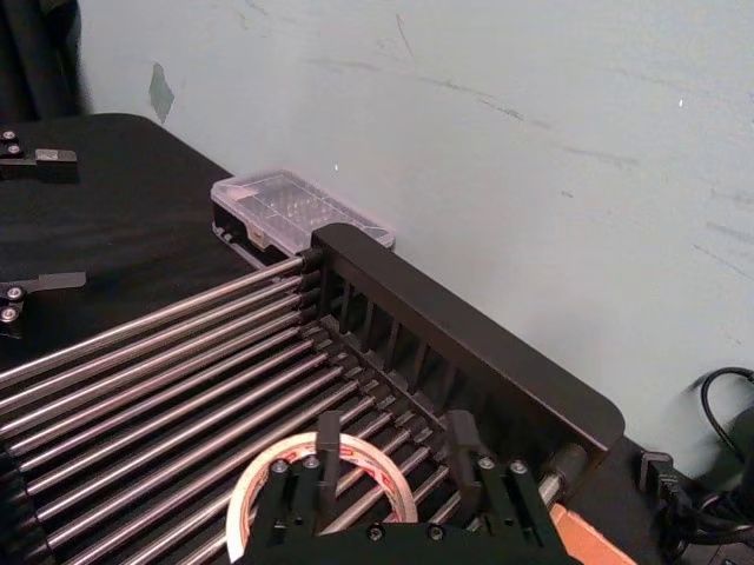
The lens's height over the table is 9.9 inches.
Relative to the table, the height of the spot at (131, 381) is 1.5 inches.
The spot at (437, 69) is 7.3 inches above the table.
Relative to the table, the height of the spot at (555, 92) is 7.6 inches.
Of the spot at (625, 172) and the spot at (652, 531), the spot at (652, 531) is lower.
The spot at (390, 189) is 3.2 inches above the table.
